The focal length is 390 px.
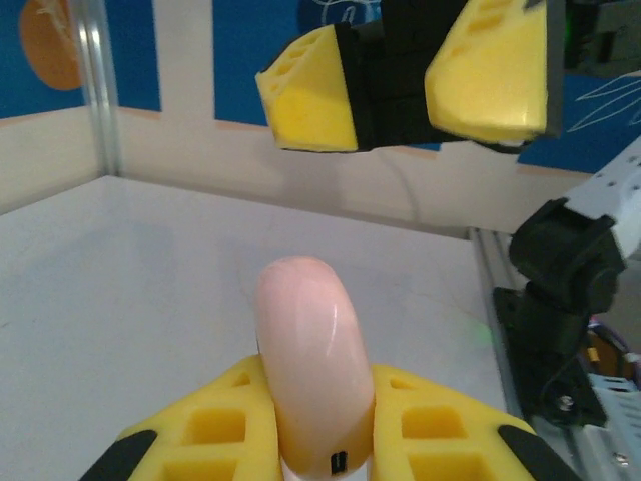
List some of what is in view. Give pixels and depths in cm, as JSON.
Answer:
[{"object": "case", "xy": [312, 366], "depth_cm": 7.0}]

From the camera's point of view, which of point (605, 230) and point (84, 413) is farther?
point (605, 230)

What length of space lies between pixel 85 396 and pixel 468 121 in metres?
0.353

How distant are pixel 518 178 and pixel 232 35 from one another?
21.46 inches

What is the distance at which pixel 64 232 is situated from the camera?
0.558 meters

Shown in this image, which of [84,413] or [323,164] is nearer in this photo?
[84,413]

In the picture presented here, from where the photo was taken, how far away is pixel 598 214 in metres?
0.339

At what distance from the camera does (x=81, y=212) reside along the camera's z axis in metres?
0.620

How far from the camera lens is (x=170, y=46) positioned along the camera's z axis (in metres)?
0.710

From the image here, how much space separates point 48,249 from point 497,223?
2.290ft

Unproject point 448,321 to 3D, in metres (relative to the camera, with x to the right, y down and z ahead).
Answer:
(0.146, 0.096, 0.453)

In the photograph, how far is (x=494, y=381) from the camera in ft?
1.227

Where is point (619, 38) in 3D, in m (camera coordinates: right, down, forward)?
(0.172, -0.115, 0.225)

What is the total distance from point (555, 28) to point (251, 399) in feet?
0.434

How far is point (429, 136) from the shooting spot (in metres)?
0.195

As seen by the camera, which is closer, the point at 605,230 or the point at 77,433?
the point at 77,433

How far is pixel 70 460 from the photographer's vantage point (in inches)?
10.68

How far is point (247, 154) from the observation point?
2.479 feet
